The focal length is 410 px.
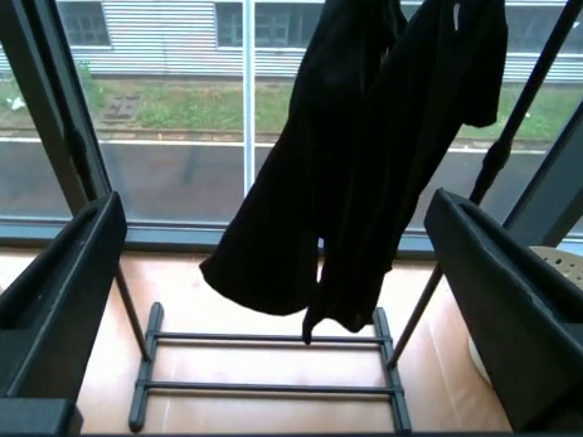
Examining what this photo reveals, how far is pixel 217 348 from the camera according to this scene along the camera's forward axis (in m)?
1.321

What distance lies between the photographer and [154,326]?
1.333 m

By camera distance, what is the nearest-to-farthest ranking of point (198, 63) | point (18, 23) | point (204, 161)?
1. point (18, 23)
2. point (198, 63)
3. point (204, 161)

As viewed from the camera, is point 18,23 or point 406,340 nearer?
point 18,23

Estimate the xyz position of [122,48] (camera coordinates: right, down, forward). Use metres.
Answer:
(-0.468, -0.471, 1.084)

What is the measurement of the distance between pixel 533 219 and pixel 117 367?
148.0 cm

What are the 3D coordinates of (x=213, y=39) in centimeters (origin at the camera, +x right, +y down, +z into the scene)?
(-21.4, -48.3, 108.6)

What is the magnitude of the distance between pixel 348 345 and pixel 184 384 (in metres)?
0.536

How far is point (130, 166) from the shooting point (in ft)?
4.531

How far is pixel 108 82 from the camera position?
1.152 m

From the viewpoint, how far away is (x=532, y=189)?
150.5 cm

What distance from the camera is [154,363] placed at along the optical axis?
1268 mm

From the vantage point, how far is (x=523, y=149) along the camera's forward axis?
1.422 meters

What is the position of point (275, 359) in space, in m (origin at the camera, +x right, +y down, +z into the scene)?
(-0.057, 0.451, 1.305)

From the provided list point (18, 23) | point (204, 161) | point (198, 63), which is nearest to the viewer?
point (18, 23)

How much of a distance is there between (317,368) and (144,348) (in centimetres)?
54.3

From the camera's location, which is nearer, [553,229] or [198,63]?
[198,63]

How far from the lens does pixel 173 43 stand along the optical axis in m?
1.083

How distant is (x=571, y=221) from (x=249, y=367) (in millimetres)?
1110

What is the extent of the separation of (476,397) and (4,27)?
1.465 metres

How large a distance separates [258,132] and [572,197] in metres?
0.968

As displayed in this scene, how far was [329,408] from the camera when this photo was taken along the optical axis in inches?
47.68

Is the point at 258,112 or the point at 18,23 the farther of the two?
the point at 258,112
